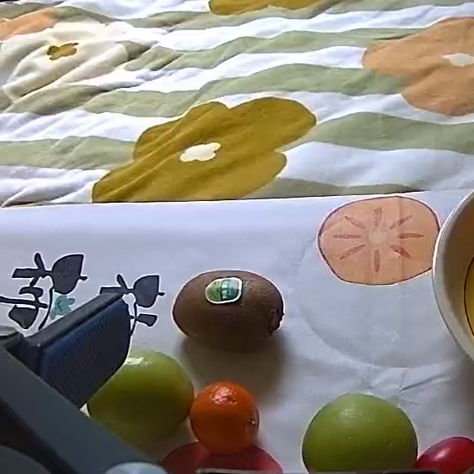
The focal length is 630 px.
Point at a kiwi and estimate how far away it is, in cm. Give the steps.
Pixel: (225, 308)
Opposite edges: (172, 311), (283, 311)
Apparent span = 283 - 172 = 111 px
Real span ~ 6.4 cm
Depth = focal length * real span / apparent span = 630 * 6.4 / 111 = 36.3 cm
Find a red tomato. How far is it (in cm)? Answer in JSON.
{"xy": [453, 455], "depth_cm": 25.9}
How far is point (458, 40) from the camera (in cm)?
97.5
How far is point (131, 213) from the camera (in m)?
0.456
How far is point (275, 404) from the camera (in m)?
0.318
